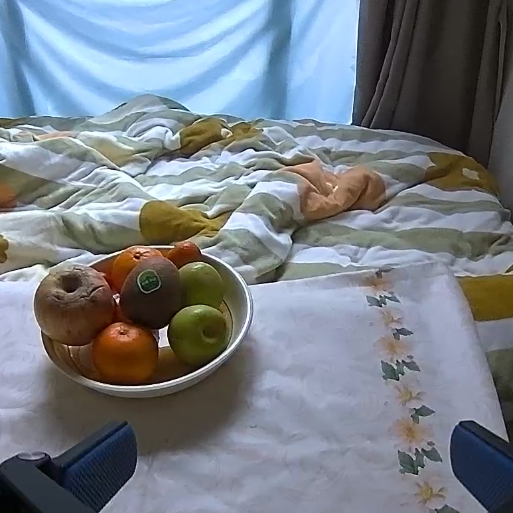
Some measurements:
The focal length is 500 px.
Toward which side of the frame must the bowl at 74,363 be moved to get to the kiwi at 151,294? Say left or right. right
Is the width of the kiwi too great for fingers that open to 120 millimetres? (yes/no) no
